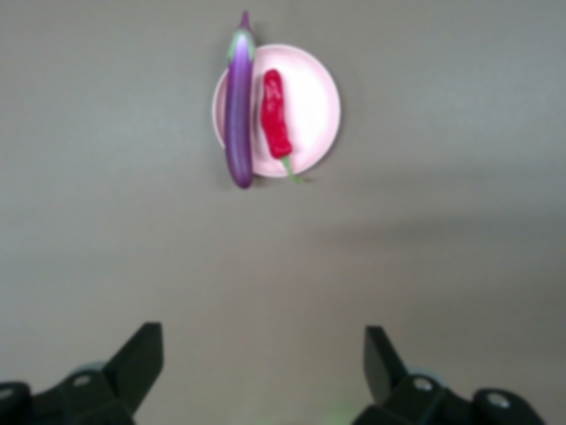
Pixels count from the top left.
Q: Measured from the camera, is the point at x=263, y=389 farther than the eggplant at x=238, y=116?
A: yes
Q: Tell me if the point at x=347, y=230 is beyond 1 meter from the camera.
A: no
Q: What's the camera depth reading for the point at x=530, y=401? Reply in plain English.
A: It's roughly 0.647 meters from the lens.
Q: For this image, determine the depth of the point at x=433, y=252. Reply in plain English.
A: 0.596 meters from the camera.
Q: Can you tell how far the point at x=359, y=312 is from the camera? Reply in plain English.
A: Approximately 0.620 meters.
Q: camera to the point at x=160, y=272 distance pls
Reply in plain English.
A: Somewhere near 0.613 meters.
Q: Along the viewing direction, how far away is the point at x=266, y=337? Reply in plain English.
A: About 0.634 meters.
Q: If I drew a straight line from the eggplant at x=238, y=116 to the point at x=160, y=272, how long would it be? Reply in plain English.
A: It's about 0.312 meters.
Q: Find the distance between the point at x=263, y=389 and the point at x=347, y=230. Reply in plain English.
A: About 0.347 meters, straight-line.
